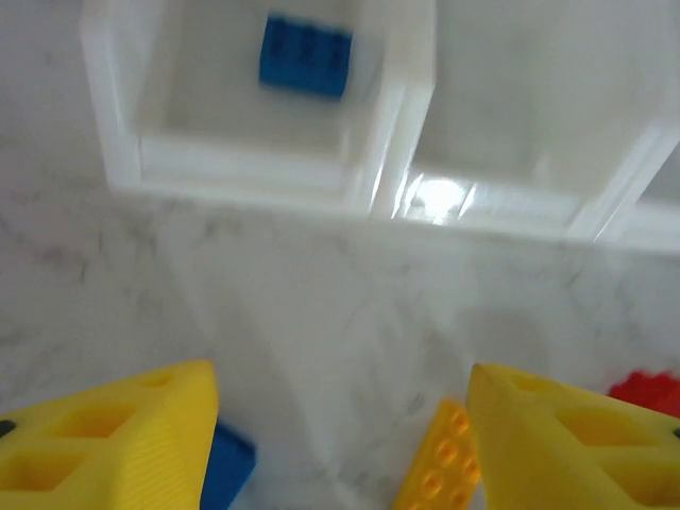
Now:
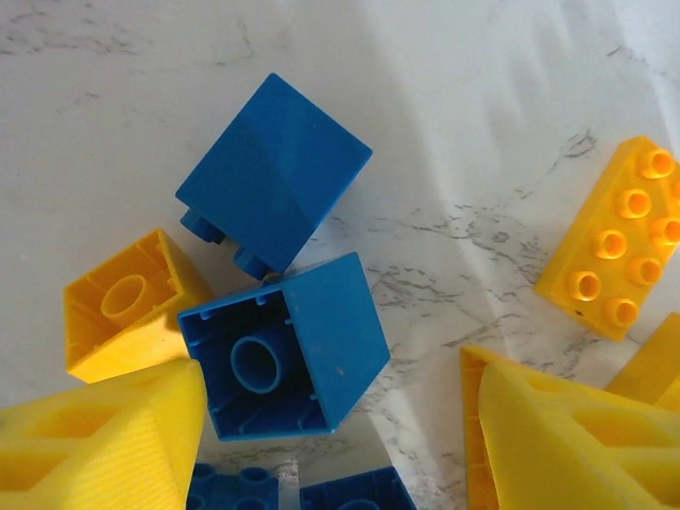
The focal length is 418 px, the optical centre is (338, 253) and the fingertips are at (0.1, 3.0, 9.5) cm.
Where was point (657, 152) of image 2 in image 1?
[458, 412]
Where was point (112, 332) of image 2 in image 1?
out of view
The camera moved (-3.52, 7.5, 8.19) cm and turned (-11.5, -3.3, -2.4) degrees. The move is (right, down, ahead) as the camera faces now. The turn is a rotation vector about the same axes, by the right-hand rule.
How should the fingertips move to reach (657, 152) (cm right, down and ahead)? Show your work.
Match in image 1: (458, 412)
Lens distortion: small
With the camera's turn undone = (458, 412) rotated by (11.5, 3.3, 2.4) degrees = (472, 329)
Parallax in x = 472 - 657 = -185 px
Pixels from centre = 472 - 338 = 134 px
Depth = (focal length * move right - pixels from centre * move ahead) / parallax = (418 * (-3.52) - 134 * 8.19) / (-185) = (-1471.36 - 1097.46) / (-185) = -2568.82 / (-185) = 13.9 cm
Right of the camera ≈ 10.8 cm
Down from the camera ≈ -3.4 cm
Offset = (right, down, depth) - fingertips = (10.8, -3.4, 13.9) - (0.1, 3.0, 9.5) = (10.7, -6.4, 4.4) cm
Is that point where the fingertips would close? no
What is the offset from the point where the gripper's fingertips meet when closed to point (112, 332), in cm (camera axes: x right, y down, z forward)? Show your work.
Match in image 1: out of view, so can't triangulate
Depth by eye ≈ 11.1 cm
Right of the camera = (x - centre x) * depth / focal length = (112 - 338) * 11.1 / 418 = -6.0 cm
Down from the camera = (y - centre y) * depth / focal length = (332 - 253) * 11.1 / 418 = 2.1 cm
Offset = (right, down, depth) - fingertips = (-6.0, 2.1, 11.1) - (0.1, 3.0, 9.5) = (-6.1, -0.9, 1.6) cm
Is that point where the fingertips would close? no
